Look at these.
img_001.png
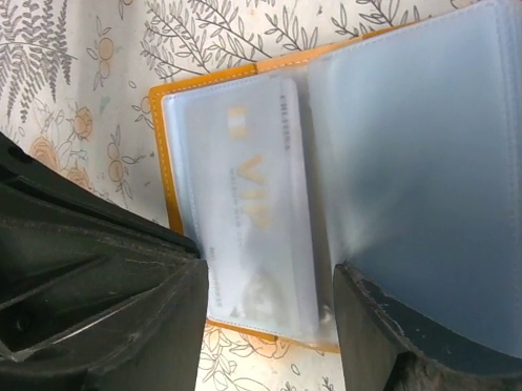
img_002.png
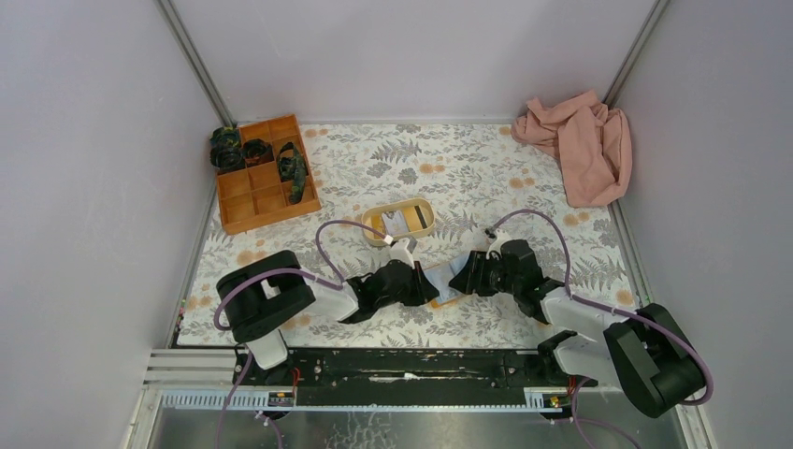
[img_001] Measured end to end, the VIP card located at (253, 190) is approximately 9 centimeters.
